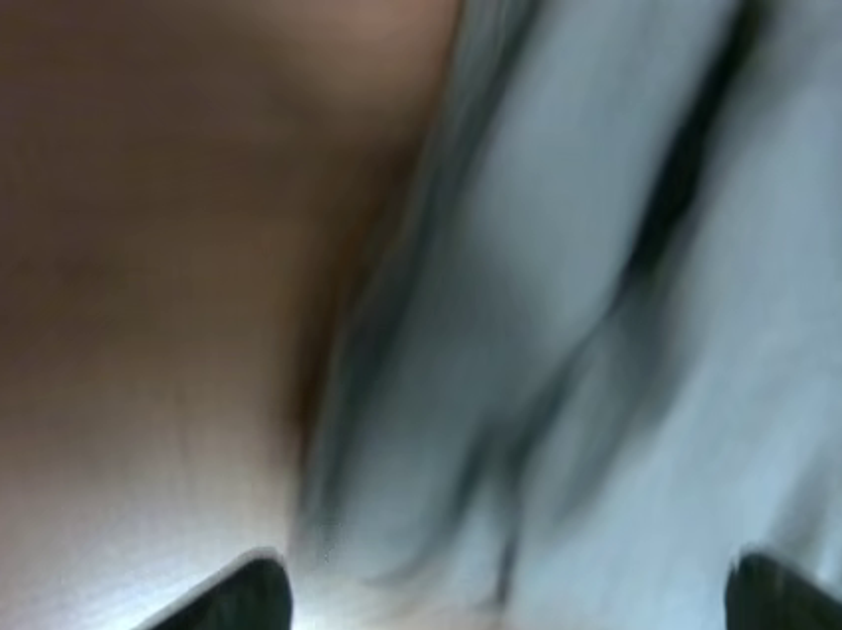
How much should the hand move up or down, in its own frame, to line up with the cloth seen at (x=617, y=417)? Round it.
4 cm down.
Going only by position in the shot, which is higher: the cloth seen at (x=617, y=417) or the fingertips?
The cloth seen at (x=617, y=417).
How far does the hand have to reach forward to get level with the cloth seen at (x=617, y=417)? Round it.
11 cm.
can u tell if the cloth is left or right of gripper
Right.
